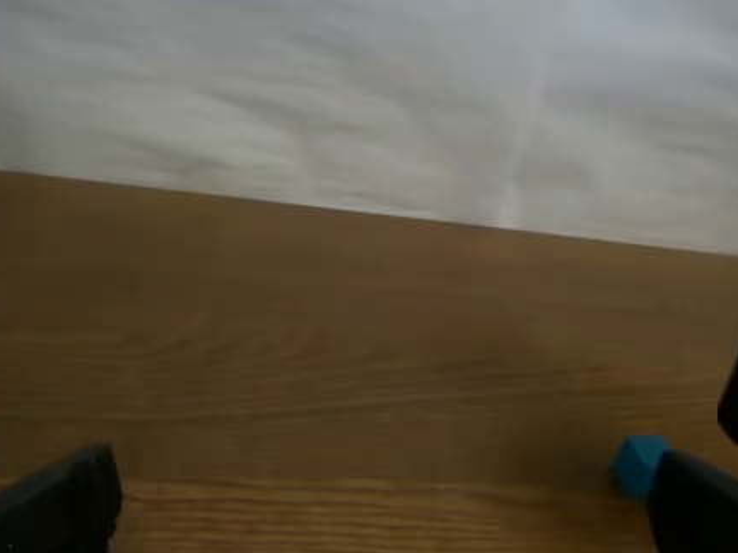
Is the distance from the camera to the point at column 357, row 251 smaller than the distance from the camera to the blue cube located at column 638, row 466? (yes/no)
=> No.
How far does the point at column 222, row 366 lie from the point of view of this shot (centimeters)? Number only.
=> 38.0
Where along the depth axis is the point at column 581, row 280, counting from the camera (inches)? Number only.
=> 23.3
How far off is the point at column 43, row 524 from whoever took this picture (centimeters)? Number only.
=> 8.1
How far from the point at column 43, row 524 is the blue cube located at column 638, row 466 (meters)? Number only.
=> 0.343
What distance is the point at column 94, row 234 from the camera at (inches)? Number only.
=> 19.8
